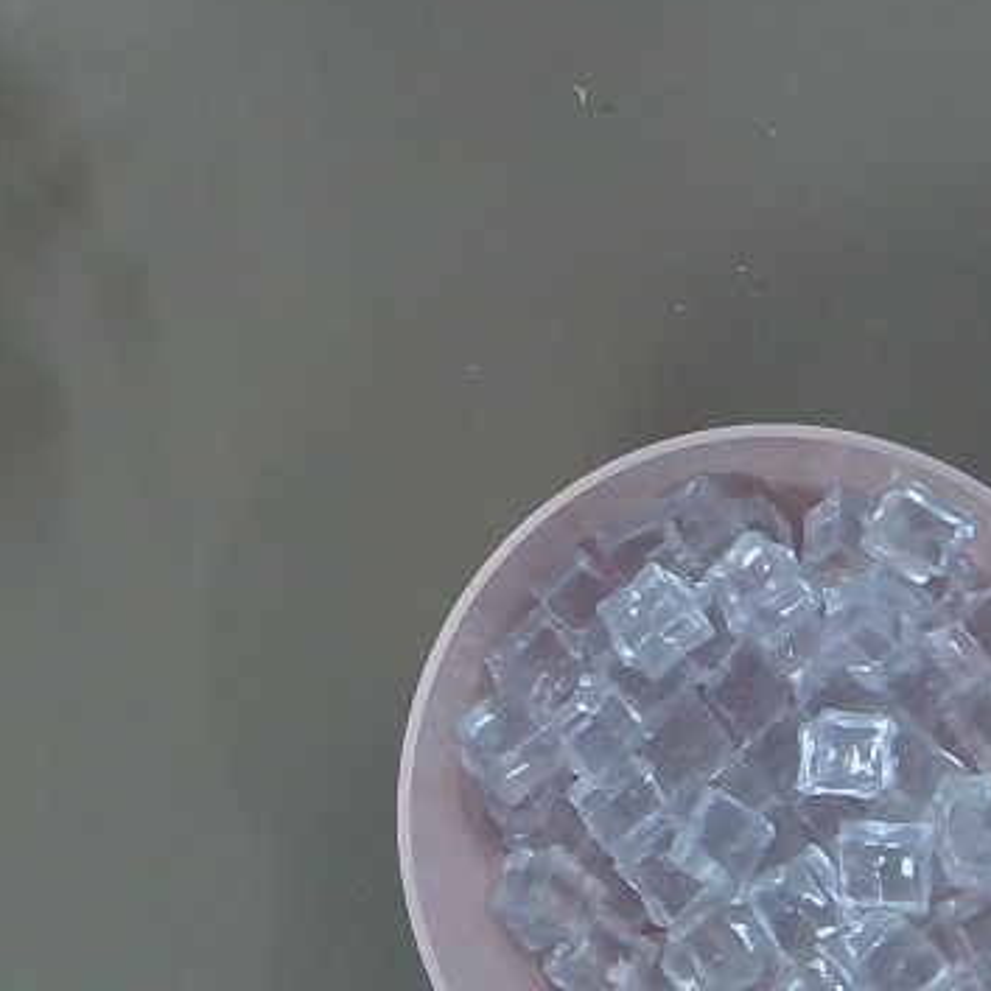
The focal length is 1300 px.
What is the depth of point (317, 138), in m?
0.468
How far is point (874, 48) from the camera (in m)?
0.455
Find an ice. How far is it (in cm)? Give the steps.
Pixel: (656, 625)
Opposite edges: (617, 649), (692, 591)
Apparent span = √((692 - 617)² + (649 - 591)²) = 95 px
True span ≈ 2.7 cm
Depth = focal length × true span / apparent span = 1300 × 2.7 / 95 = 36.9 cm
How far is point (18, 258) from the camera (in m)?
0.471
